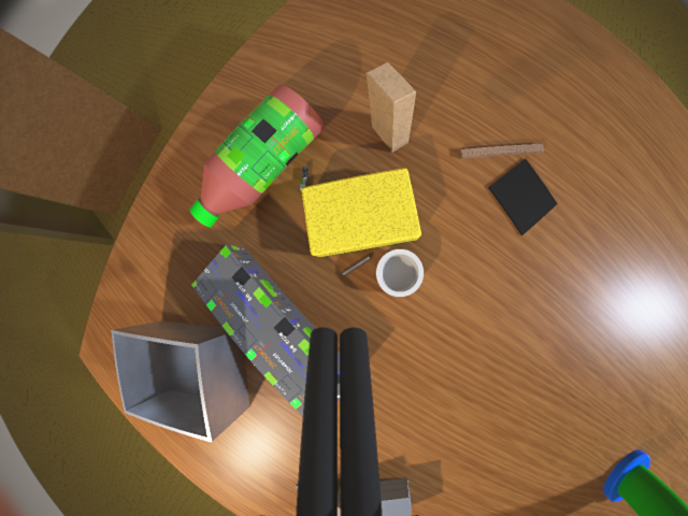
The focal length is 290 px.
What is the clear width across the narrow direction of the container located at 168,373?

3.4 inches.

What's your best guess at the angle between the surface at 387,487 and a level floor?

90°.

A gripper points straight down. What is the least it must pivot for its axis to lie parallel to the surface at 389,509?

90°.

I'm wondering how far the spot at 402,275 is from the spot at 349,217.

3.0 inches.

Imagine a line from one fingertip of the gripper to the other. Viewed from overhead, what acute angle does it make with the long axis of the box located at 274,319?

46°.

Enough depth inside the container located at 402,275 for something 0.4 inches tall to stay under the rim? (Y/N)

Y.

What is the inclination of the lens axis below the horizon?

82°.

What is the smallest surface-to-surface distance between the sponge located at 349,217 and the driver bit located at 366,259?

0.2 inches.

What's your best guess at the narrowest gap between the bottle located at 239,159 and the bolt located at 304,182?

0.5 inches.

